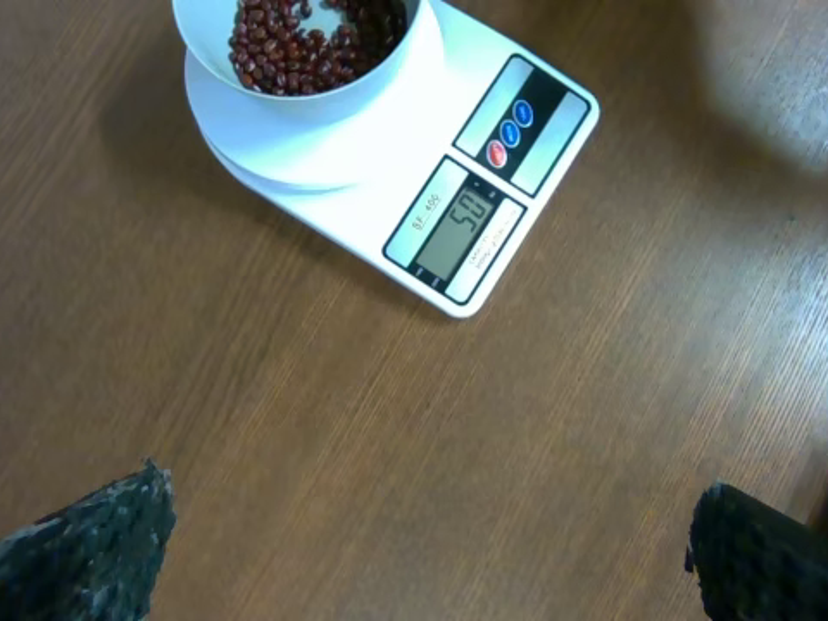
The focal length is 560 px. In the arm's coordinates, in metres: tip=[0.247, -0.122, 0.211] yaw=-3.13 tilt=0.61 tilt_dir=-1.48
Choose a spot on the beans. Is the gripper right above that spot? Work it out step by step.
Beans: at (294, 43)
Where the gripper would land: (459, 433)
Offset right in the picture: about -0.089 m
Offset up in the picture: about 0.205 m
Picture right, in the arm's axes = (cos(yaw), sin(yaw)) = (cos(-3.13), sin(-3.13)) = (-1.000, -0.012)
Picture up, in the arm's axes = (-sin(yaw), cos(yaw)) = (0.012, -1.000)
Move = offset right * picture right + offset up * picture up = -0.089 * (-1.000, -0.012) + 0.205 * (0.012, -1.000) = (0.091, -0.204) m
Goal = tip + move = (0.247, -0.122) + (0.091, -0.204) = (0.338, -0.326) m
Distance to move = sqrt(0.091^2 + (-0.204)^2) = 0.223 m
Lined up (within 0.02 m)? 0.223 >= 0.02, so no
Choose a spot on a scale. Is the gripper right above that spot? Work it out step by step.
Scale: at (475, 214)
Where the gripper would land: (459, 433)
Offset right in the picture: about 0.008 m
Offset up in the picture: about 0.121 m
Picture right, in the arm's axes = (cos(yaw), sin(yaw)) = (cos(-3.13), sin(-3.13)) = (-1.000, -0.012)
Picture up, in the arm's axes = (-sin(yaw), cos(yaw)) = (0.012, -1.000)
Move = offset right * picture right + offset up * picture up = 0.008 * (-1.000, -0.012) + 0.121 * (0.012, -1.000) = (-0.007, -0.121) m
Goal = tip + move = (0.247, -0.122) + (-0.007, -0.121) = (0.240, -0.243) m
Distance to move = sqrt((-0.007)^2 + (-0.121)^2) = 0.121 m
Lined up (within 0.02 m)? 0.121 >= 0.02, so no
